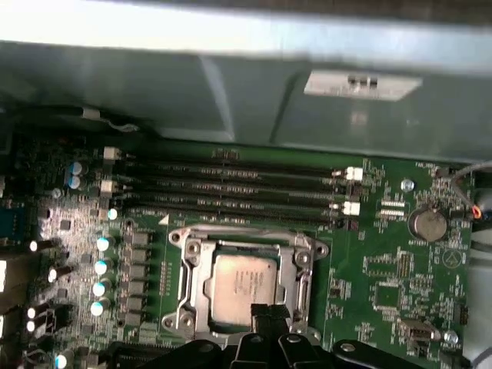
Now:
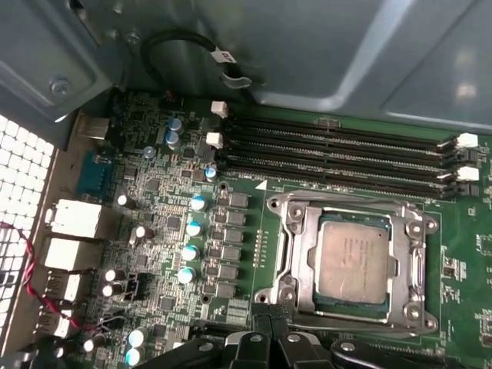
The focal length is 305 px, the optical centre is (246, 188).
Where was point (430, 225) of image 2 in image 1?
[322, 251]
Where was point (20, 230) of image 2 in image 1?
out of view
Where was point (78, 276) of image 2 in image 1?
[1, 317]
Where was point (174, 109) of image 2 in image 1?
[78, 147]
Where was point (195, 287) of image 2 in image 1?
[110, 314]
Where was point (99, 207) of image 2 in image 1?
[6, 262]
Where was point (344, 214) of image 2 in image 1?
[238, 247]
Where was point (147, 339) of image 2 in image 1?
[74, 358]
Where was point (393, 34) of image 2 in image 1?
[235, 111]
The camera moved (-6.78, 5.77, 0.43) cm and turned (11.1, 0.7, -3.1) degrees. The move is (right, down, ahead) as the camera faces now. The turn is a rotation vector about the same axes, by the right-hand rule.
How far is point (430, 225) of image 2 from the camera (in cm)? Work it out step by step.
Same point in image 1: (322, 251)
Lens distortion: small
Without the rotation = (322, 251) rotated by (-11.1, -0.7, 3.1) degrees = (317, 320)
Shift in x = 317 - 430 = -113 px
Pixels from centre = 317 - 246 = 71 px
Depth = (focal length * move right - pixels from centre * move ahead) / shift = (305 * (-6.78) - 71 * 0.43) / (-113) = (-2067.9 - 30.53) / (-113) = -2098.43 / (-113) = 18.6 cm
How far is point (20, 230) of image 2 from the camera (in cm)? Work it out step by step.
Same point in image 1: out of view, so can't triangulate
Depth ≈ 13.8 cm
